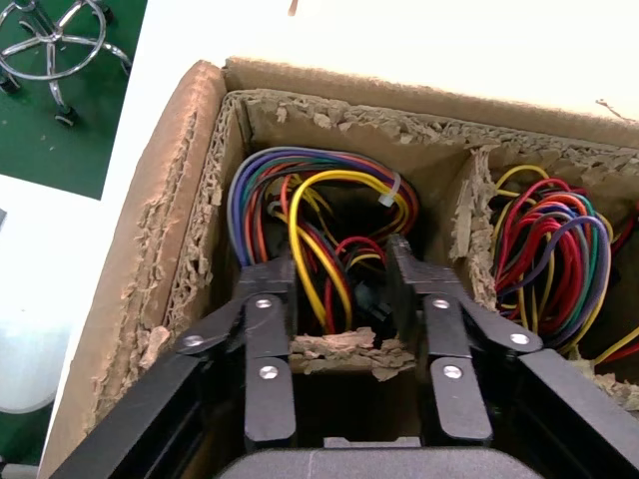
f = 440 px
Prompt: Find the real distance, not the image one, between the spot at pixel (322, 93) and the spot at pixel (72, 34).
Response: 143.7 cm

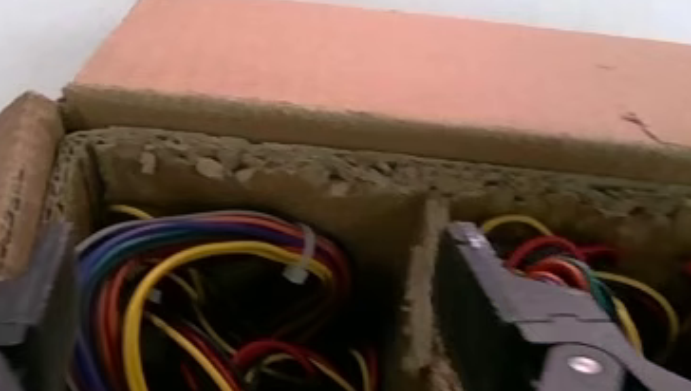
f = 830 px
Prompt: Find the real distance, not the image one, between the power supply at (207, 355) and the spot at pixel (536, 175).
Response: 8.8 cm

